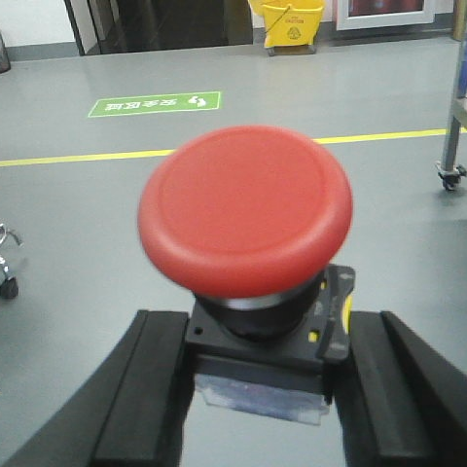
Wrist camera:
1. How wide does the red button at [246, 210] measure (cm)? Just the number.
4.0
